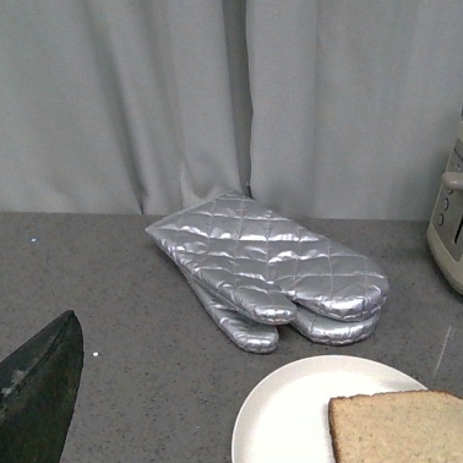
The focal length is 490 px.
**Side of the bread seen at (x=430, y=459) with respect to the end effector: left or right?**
Right

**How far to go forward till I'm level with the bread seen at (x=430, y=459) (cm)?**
14.5 cm

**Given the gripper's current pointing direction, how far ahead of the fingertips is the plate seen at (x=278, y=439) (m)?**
0.179 m

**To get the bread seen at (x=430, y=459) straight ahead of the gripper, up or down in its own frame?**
Down

